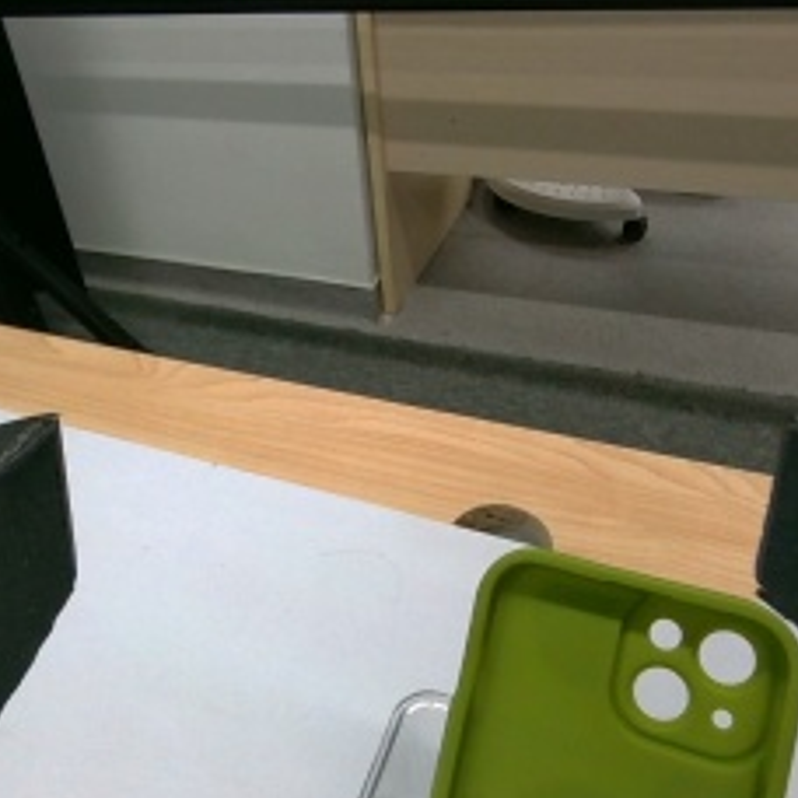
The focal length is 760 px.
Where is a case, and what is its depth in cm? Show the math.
Location: (614, 701)
Edge pixels: (463, 676), (791, 745)
Apparent span = √((791 - 463)² + (745 - 676)²) = 335 px
Actual span ≈ 7.6 cm
Depth = focal length · actual span / apparent span = 760 · 7.6 / 335 = 17.2 cm
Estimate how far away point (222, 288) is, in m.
1.764
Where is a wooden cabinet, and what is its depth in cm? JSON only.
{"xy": [729, 96], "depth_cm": 112.8}
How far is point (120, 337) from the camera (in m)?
1.585
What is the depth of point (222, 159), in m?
1.530
